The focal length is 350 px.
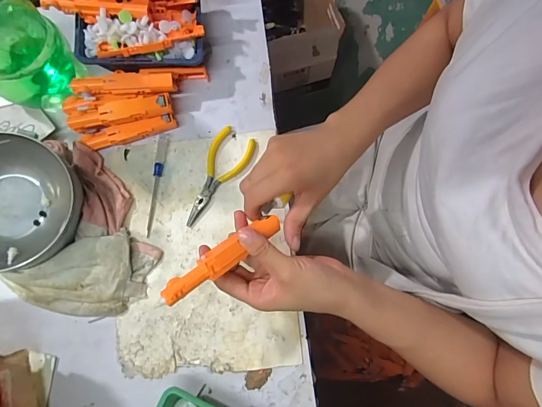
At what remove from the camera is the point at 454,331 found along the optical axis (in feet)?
1.078

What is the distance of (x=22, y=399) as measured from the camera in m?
0.370

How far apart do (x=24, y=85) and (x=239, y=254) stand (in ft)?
1.060

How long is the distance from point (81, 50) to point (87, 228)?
20.0cm

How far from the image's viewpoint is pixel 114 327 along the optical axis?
1.322 feet

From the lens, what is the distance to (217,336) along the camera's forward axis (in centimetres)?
39.6

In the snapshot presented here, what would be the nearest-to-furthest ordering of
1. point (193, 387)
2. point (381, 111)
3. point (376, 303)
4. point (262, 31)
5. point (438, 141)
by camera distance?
point (438, 141)
point (376, 303)
point (381, 111)
point (193, 387)
point (262, 31)

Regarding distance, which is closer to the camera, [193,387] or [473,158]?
[473,158]

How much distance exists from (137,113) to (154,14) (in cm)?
11.6

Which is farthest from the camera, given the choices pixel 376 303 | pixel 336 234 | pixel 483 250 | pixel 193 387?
pixel 336 234

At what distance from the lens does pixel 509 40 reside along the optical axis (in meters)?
0.234

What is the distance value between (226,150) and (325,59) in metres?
0.629

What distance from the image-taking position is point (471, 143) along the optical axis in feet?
0.832

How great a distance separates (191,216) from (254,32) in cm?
25.6

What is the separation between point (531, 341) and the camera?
0.236 meters

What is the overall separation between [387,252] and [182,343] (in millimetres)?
302

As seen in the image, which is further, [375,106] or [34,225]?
[34,225]

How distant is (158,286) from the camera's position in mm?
409

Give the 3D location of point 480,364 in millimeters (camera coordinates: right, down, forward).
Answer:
(192, 148, 317)

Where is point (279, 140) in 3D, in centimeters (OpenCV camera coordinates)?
(0.8, -6.1, 33.2)

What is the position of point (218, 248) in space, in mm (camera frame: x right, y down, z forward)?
(-47, 40, 309)

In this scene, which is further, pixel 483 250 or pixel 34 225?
pixel 34 225

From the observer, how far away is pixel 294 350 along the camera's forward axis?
39.1cm
